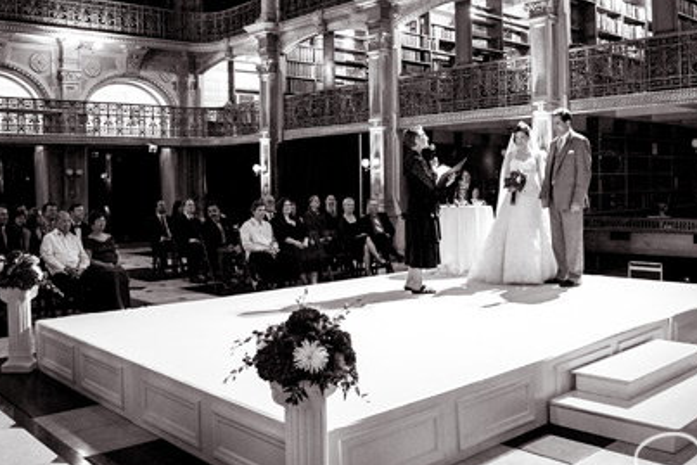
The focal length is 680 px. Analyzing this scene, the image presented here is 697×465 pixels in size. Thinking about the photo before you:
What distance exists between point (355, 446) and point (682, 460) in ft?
5.64

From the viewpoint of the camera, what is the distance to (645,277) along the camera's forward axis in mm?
9363

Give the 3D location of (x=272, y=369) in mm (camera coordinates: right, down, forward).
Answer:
(-307, 548, 2781)

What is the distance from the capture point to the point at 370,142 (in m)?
13.2

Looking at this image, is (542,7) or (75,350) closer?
(75,350)

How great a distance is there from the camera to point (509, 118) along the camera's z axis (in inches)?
434

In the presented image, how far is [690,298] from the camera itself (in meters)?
6.11

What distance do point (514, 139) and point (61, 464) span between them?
4.99 m

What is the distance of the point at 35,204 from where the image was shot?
16.6 metres

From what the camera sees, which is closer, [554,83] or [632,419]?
[632,419]

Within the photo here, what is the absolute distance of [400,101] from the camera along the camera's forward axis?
13.0 meters

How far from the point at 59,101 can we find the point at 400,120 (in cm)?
859

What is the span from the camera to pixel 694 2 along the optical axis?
1078 cm

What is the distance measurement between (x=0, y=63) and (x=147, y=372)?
47.6ft

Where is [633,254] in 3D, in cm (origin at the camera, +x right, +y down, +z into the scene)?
(418, 32, 1005)

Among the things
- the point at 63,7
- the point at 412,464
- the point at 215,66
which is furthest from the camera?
the point at 215,66

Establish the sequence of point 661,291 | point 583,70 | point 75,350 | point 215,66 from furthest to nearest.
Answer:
point 215,66, point 583,70, point 661,291, point 75,350

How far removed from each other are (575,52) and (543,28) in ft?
1.98

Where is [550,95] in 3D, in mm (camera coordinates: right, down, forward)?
(3060, -2071, 10209)

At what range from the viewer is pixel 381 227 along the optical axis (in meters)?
10.3

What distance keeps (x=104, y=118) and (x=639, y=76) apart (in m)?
12.8

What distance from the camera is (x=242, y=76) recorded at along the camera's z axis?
768 inches
